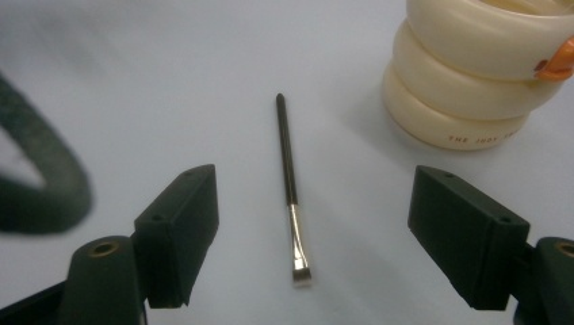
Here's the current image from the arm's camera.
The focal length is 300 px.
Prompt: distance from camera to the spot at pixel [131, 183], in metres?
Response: Its depth is about 0.213 metres.

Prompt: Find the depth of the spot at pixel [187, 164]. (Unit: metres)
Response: That's 0.220 metres.

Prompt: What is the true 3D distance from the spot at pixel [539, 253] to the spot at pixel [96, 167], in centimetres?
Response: The distance is about 25.4 centimetres.

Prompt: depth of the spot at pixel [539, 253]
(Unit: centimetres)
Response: Around 6.4 centimetres.

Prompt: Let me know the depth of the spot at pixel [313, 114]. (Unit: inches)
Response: About 9.5 inches from the camera.

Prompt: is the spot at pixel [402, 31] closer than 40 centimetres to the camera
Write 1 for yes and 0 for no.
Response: 1

